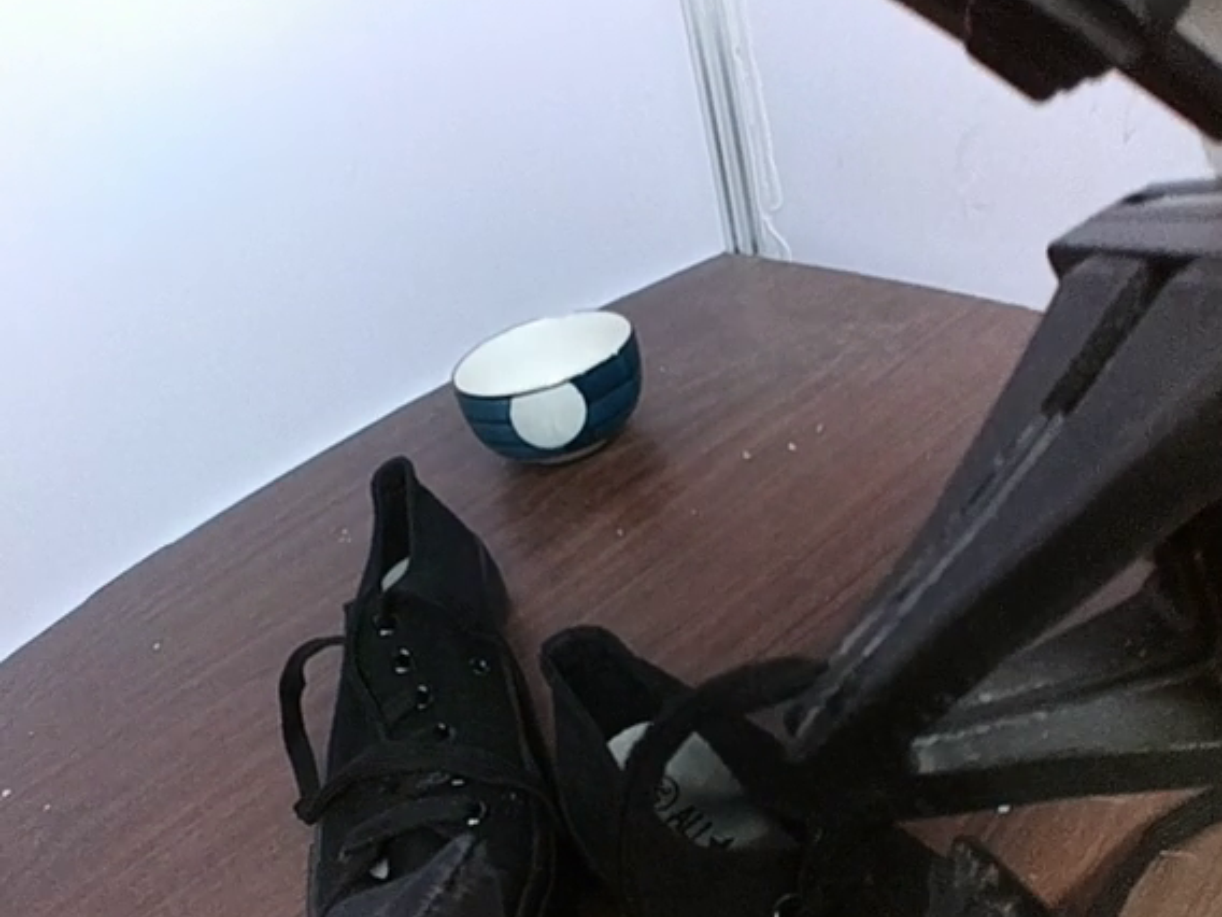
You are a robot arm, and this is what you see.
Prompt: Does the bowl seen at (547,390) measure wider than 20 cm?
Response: No

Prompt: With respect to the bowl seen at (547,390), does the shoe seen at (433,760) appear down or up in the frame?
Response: Down

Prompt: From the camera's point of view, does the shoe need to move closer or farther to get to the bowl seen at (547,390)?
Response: Farther

